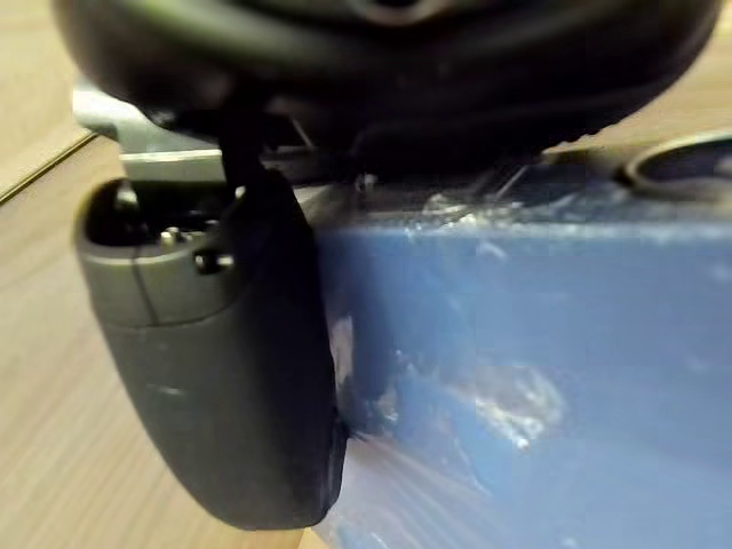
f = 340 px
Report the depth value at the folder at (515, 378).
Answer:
It's about 0.065 meters away.
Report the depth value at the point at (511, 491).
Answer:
It's about 0.089 meters away.
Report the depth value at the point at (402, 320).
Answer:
It's about 0.069 meters away.
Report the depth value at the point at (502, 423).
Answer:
It's about 0.078 meters away.
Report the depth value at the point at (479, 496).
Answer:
It's about 0.097 meters away.
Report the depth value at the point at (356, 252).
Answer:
It's about 0.064 meters away.
